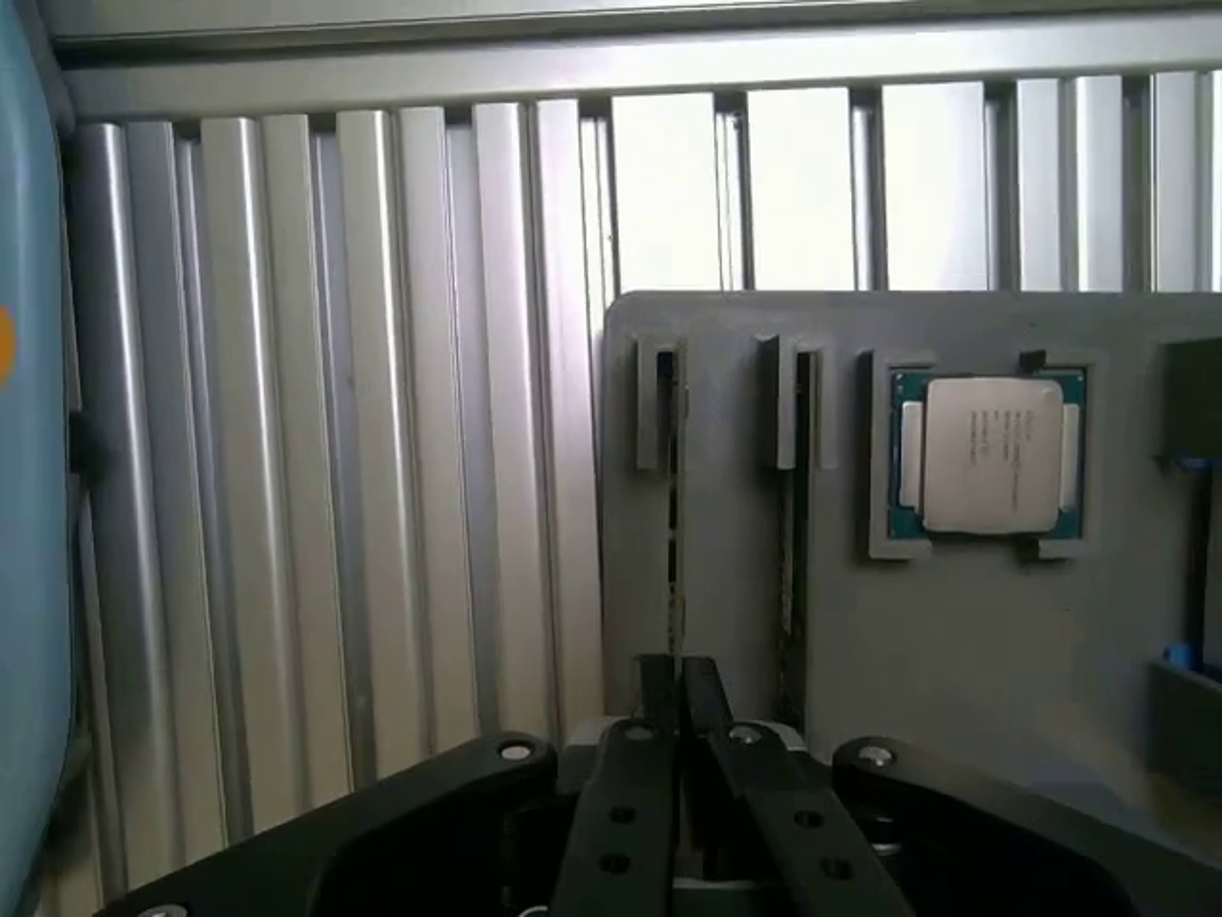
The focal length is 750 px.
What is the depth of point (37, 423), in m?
0.185
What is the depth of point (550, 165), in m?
0.221
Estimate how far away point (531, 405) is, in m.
0.224
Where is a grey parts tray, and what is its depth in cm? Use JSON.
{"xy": [1003, 654], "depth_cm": 21.8}
